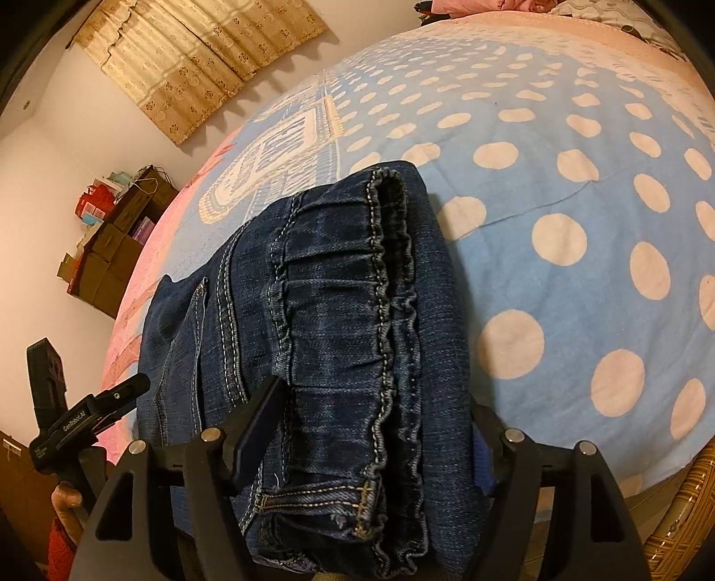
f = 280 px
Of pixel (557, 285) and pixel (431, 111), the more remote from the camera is pixel (431, 111).
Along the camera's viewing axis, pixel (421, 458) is 8.6 centimetres out.
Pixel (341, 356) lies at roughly 10.7 centimetres from the camera.
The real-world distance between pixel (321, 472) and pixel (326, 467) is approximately 0.3 centimetres.
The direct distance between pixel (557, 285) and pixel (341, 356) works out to 9.9 centimetres.
